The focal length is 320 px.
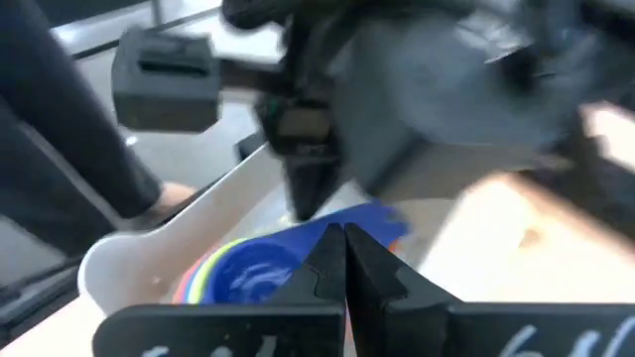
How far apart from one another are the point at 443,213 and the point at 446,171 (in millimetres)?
204

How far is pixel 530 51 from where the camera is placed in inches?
3.89

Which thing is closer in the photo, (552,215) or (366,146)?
(366,146)

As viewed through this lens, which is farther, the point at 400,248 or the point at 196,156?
the point at 196,156

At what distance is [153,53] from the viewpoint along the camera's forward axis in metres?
0.104

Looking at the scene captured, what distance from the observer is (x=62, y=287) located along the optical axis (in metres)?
0.226

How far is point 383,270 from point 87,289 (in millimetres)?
147

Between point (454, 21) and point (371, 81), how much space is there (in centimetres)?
3.4

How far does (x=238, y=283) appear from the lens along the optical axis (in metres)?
0.173

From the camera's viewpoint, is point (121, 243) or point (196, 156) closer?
point (121, 243)

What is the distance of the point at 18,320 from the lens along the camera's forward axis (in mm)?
210

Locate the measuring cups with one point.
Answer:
(248, 273)

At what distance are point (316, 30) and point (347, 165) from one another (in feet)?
0.167

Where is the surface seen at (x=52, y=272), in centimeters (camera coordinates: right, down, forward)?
(-18.2, 6.3, 22.1)

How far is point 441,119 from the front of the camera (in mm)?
80

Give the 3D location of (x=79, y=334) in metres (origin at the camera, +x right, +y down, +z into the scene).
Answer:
(-0.156, 0.102, 0.211)

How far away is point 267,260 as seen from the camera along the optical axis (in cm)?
17.8

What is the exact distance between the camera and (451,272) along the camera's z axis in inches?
9.77
